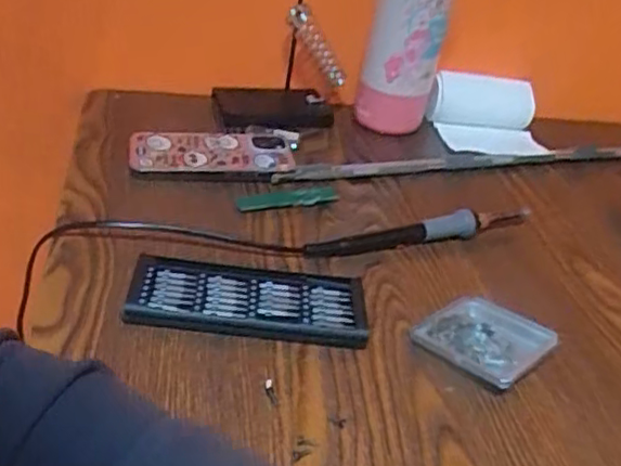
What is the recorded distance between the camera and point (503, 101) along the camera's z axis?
0.684m

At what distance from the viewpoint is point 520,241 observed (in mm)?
575

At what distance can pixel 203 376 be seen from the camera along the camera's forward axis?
15.24 inches

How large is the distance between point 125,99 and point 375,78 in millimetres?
257

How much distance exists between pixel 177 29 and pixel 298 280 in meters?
0.343

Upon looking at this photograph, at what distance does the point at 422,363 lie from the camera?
42.5 centimetres

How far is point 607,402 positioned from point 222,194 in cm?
31.6

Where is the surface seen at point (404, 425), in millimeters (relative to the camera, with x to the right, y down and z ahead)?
(53, 109, 378)

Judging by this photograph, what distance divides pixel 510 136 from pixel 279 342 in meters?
0.388

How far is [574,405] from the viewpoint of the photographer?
424 mm

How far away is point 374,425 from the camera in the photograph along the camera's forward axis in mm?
375

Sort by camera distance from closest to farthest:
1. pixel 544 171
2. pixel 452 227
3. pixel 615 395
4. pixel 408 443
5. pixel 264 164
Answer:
pixel 408 443 → pixel 615 395 → pixel 452 227 → pixel 264 164 → pixel 544 171

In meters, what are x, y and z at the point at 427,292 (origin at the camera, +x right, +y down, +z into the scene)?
(0.083, 0.043, 0.491)

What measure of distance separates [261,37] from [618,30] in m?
0.351

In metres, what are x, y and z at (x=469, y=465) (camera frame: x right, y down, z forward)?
(0.086, 0.126, 0.363)

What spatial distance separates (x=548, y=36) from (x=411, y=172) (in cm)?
20.5

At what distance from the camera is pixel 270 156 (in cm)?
58.9

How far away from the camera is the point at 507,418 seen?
15.74 inches

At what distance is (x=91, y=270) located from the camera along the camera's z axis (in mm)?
446

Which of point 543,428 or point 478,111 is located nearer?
point 543,428

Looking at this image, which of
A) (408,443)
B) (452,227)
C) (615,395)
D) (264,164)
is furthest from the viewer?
(264,164)

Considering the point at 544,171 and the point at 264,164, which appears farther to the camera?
the point at 544,171
